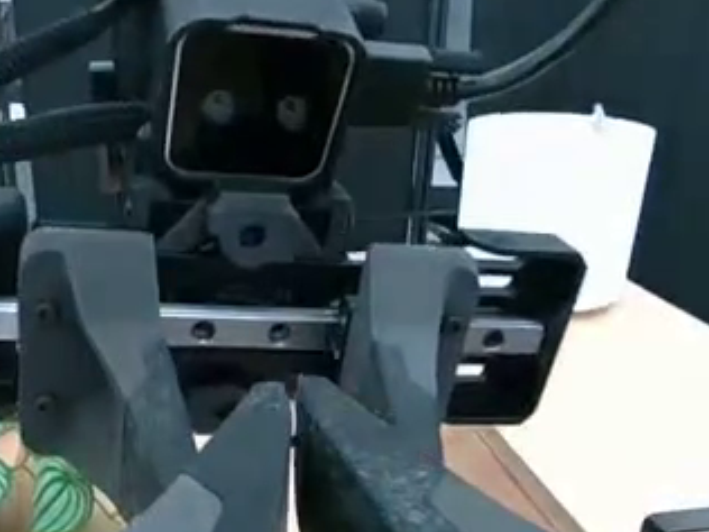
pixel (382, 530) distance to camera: 67 mm
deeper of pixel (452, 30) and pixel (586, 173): pixel (452, 30)
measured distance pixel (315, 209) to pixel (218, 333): 43 mm
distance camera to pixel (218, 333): 180 mm
